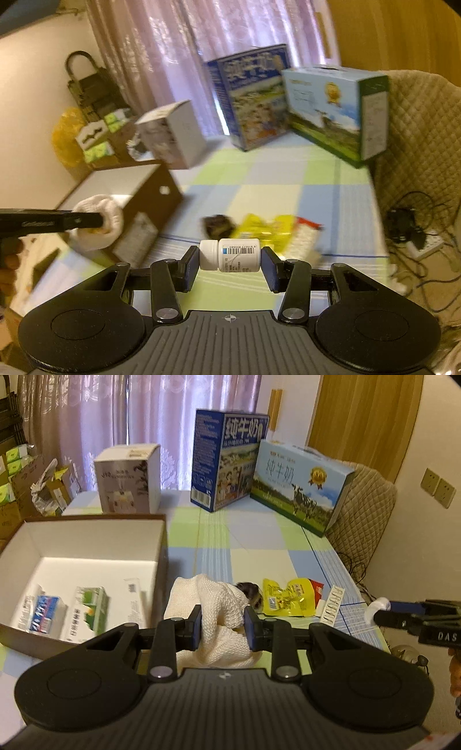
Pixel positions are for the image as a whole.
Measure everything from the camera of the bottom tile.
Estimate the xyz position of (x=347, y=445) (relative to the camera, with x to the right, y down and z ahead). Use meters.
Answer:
(0.436, -0.399, 0.601)

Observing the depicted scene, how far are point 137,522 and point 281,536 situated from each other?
36.5cm

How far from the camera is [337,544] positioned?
2.670ft

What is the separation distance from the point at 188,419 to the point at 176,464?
34.6 cm

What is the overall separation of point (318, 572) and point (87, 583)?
1.661ft

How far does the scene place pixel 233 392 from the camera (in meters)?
1.065

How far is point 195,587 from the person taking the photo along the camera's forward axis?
0.497 ft

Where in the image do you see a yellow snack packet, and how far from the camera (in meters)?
[287,598], 0.390 meters

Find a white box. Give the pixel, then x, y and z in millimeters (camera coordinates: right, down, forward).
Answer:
[128,477], at (-213, -177, 419)

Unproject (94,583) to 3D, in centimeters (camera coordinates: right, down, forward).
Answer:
(-25.6, 5.0, 36.7)

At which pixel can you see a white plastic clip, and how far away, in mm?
(331, 609), 347 mm

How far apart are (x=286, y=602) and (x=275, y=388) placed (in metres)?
1.031

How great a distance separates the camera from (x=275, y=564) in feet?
1.555

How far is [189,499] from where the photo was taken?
640mm

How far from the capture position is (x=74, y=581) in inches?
14.10

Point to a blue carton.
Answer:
(43, 617)

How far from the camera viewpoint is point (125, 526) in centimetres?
35.9

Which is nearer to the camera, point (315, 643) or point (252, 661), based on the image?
point (315, 643)

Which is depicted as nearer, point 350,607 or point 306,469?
point 350,607

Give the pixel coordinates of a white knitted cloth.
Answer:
[219, 606]

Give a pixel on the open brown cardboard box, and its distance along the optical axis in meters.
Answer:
[85, 536], 0.362 meters

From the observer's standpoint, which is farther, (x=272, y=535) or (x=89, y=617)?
(x=272, y=535)

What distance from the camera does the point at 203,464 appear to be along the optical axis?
523mm
